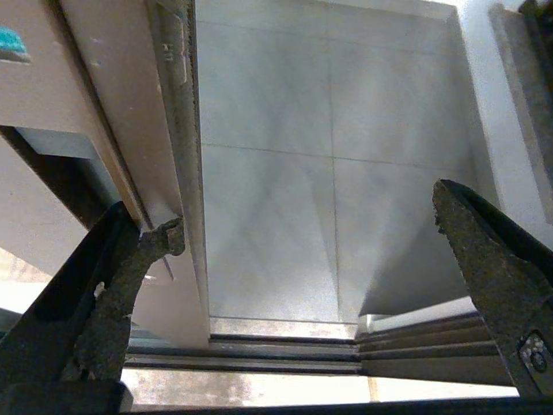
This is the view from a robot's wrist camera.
Which would the camera see as farther away: the balcony floor tiles at (x=324, y=172) or the bottom track at (x=300, y=351)? The balcony floor tiles
Which would the camera see as farther away: the point at (x=330, y=204) or the point at (x=377, y=56)? The point at (x=377, y=56)
Which would the camera see as farther away: the point at (x=243, y=102) or the point at (x=242, y=270)? The point at (x=243, y=102)
I'd like the distance from the camera to the point at (x=432, y=299). Roughly 1.22 meters
Can you tell how far the point at (x=288, y=138) is from the camera? Roughly 1.35 meters
Please give distance of the bottom track at (x=300, y=351) from the balcony floor tiles at (x=324, y=172). Roughly 0.61 meters
Give the depth of the point at (x=531, y=203) relative to the camera. Roughly 1.20 meters
